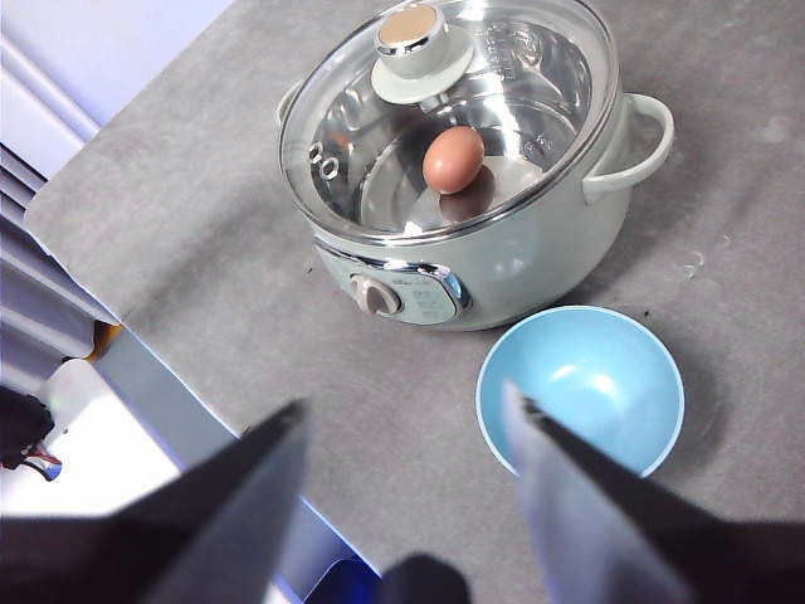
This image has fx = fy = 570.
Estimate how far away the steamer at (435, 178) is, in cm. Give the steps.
Actual size ≈ 22.5 cm
Edge pixels: (323, 260), (616, 48)
Size in pixels = √((616 − 323)² + (260 − 48)²) = 362 px
Distance from the camera = focal length × actual size / size in pixels = 570 × 22.5 / 362 = 35.4 cm
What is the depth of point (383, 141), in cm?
46.9
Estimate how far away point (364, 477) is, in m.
0.42
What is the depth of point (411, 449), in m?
0.42
